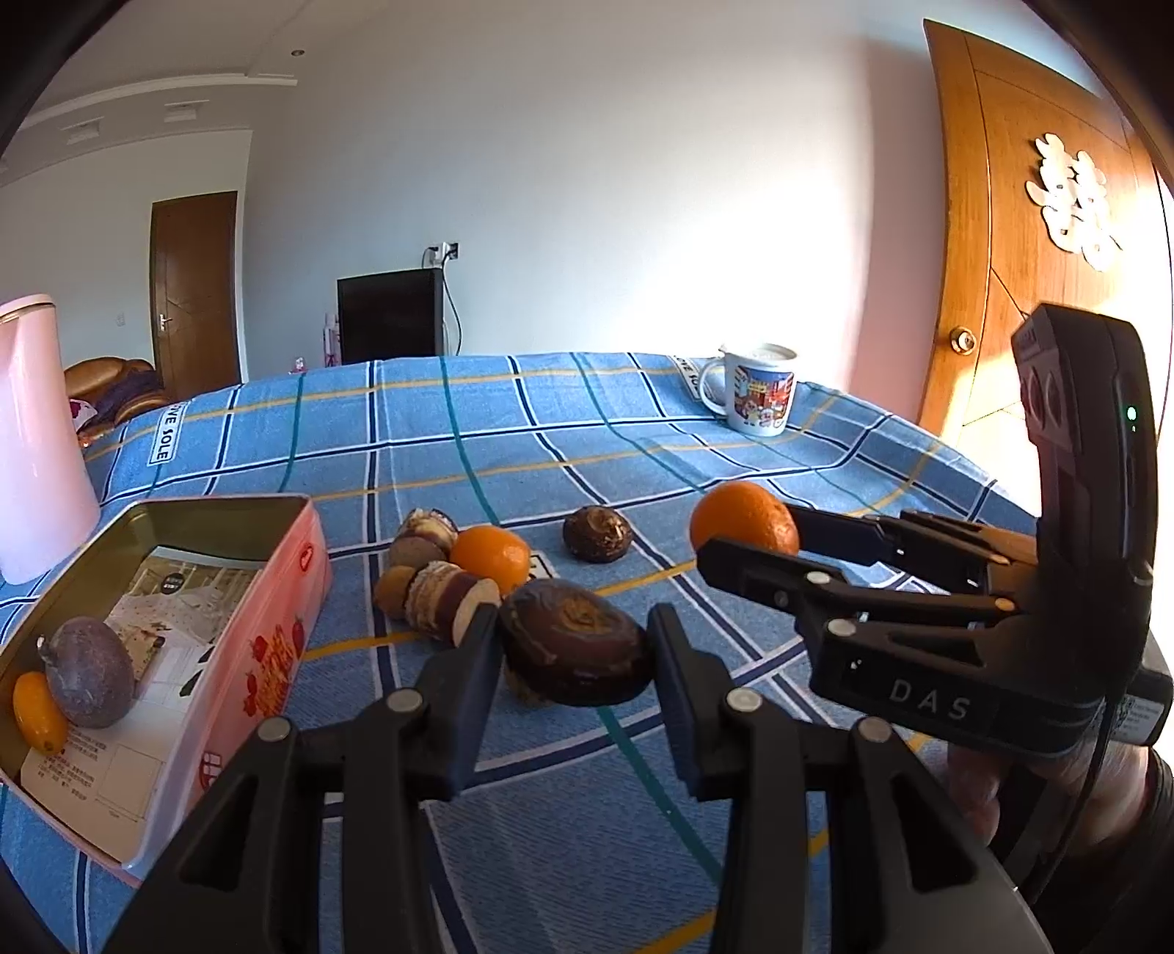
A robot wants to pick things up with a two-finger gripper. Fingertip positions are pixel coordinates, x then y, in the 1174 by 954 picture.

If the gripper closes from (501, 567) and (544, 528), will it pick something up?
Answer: No

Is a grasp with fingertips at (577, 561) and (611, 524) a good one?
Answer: Yes

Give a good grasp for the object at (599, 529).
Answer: [[554, 522], [633, 565]]

